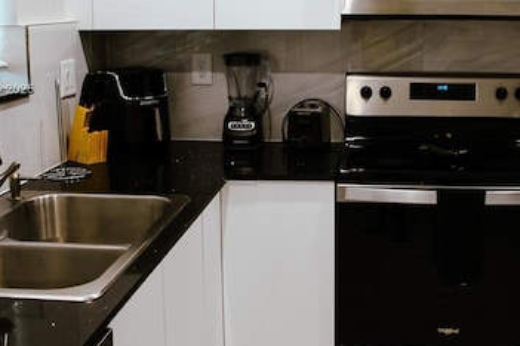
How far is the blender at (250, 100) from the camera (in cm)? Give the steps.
Edge pixels: (248, 51), (246, 147)
Real span ≈ 34.3 cm
Span in pixels = √((248 - 246)² + (147 - 51)²) = 96 px
Focal length ≈ 800 px
Distance from the camera = focal length × real span / span in pixels = 800 × 34.3 / 96 = 285.8 cm
